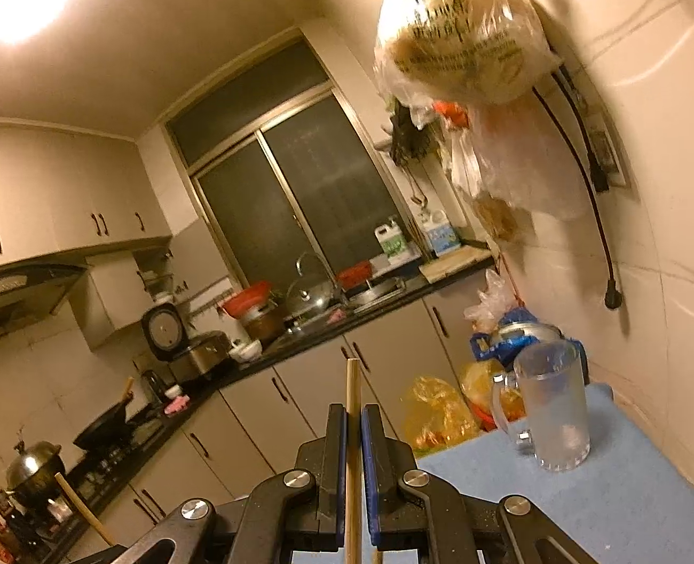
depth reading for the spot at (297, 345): 1.42 m.
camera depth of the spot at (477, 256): 1.25 m.
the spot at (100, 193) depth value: 1.42 m.
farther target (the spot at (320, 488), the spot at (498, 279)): The spot at (498, 279).
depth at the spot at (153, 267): 1.90 m.
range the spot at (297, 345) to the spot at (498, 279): 0.88 m.
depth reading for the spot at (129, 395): 1.00 m.
